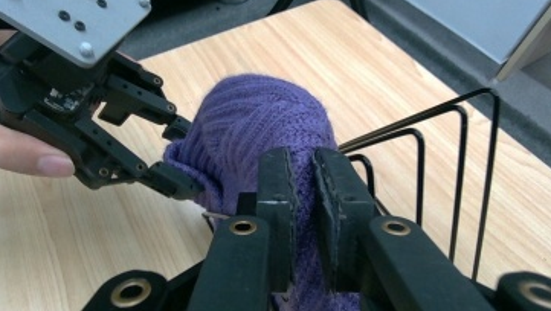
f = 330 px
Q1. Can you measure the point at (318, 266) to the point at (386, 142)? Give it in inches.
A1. 12 in

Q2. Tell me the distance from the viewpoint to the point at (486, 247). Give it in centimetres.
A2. 31 cm

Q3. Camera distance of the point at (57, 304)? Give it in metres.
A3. 0.27 m

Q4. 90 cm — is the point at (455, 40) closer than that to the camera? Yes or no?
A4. No

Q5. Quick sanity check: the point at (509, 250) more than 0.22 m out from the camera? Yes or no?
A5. Yes

